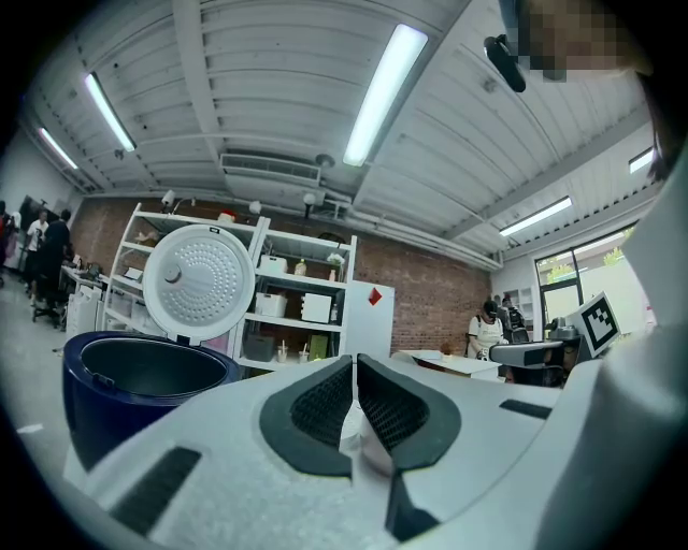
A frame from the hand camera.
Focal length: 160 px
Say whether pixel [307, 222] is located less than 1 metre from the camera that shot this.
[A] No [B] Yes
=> [A]
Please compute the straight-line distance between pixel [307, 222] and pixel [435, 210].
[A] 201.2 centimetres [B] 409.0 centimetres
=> [A]
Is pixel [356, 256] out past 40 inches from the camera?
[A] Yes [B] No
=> [A]
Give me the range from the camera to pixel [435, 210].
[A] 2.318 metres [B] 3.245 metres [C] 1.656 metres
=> [A]
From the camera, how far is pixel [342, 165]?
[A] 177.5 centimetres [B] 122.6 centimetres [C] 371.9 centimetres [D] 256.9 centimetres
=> [A]
